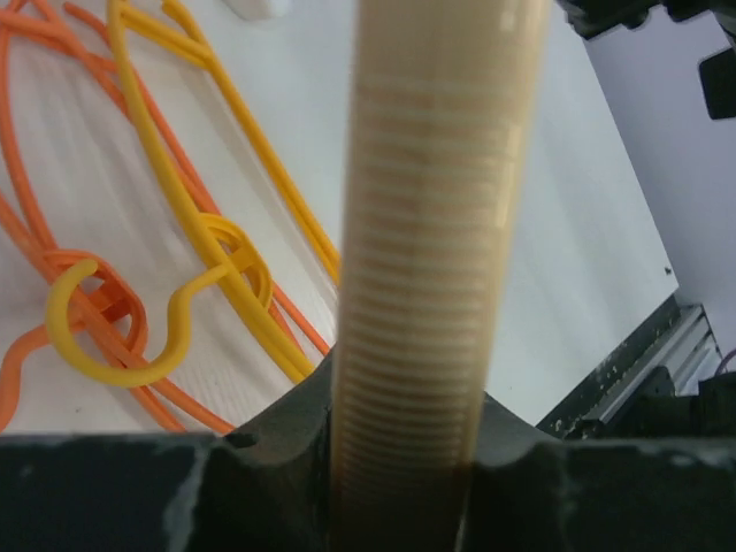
Prompt: Camera distance of pixel column 306, row 237?
(A) 57.8 centimetres
(B) 34.3 centimetres
(C) 20.3 centimetres
(D) 97.5 centimetres
Response: B

Prompt: Depth to pixel column 610, row 78, please.
(A) 44.2 centimetres
(B) 75.9 centimetres
Response: B

Prompt: I need the actual distance from pixel column 515, row 368 to pixel column 595, row 307, not the on-screen one.
(A) 17.7 centimetres
(B) 8.7 centimetres
Response: A

Prompt: Measure how much further back pixel column 723, row 139 is relative to pixel column 515, row 368.
(A) 21.8 centimetres
(B) 54.4 centimetres
(C) 34.4 centimetres
Response: A

